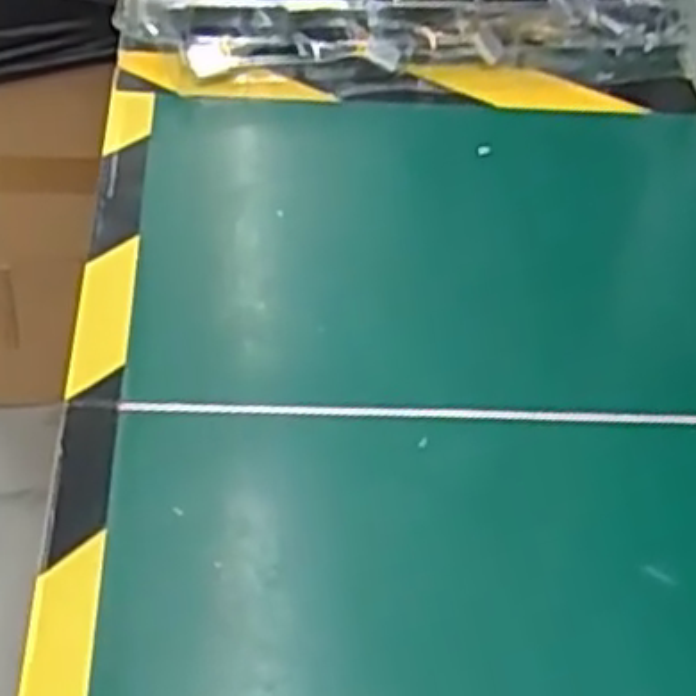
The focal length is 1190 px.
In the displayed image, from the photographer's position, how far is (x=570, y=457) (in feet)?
1.386

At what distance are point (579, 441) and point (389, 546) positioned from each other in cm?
8.5

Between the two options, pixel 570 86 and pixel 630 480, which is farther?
pixel 570 86

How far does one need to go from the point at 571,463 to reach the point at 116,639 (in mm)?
166

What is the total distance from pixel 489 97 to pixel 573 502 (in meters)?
0.267

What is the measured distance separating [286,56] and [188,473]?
26.3 centimetres

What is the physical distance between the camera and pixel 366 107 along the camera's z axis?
592 millimetres

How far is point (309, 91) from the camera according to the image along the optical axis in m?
0.589

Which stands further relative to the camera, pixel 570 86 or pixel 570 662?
pixel 570 86

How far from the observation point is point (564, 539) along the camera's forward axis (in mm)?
396

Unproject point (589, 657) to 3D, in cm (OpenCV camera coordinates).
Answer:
(7.3, 9.3, 36.8)

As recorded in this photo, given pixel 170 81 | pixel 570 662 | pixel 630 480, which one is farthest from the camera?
pixel 170 81

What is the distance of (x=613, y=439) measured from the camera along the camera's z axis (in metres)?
0.431

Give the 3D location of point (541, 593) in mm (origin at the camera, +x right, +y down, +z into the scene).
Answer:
(61, 77, 382)

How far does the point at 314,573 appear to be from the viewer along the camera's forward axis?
0.381 m

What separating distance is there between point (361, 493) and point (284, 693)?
0.078 metres

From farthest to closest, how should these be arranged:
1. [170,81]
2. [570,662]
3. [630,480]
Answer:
[170,81] → [630,480] → [570,662]

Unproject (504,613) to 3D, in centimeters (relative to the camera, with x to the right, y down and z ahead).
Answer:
(4.8, 8.2, 37.7)

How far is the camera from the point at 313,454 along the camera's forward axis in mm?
415

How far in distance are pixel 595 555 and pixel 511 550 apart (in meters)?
0.027

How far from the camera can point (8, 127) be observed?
115.6cm

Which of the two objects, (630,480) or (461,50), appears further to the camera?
(461,50)

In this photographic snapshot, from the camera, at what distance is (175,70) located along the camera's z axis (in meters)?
0.583
